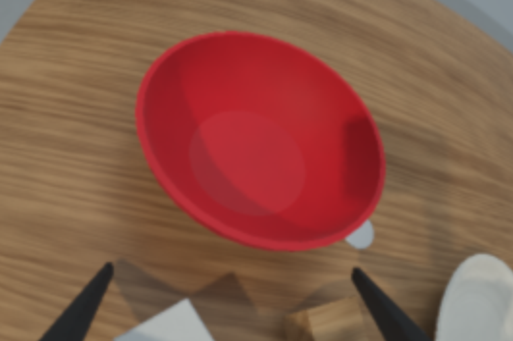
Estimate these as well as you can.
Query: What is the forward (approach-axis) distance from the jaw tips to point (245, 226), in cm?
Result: 1.8 cm.
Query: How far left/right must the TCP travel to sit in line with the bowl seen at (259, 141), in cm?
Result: 1.5 cm right.
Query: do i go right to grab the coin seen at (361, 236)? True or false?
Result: True.
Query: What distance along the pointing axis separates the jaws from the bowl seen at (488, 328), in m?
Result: 0.009 m.
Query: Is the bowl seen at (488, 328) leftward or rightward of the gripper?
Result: Right.
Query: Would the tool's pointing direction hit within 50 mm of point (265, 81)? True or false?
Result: False.
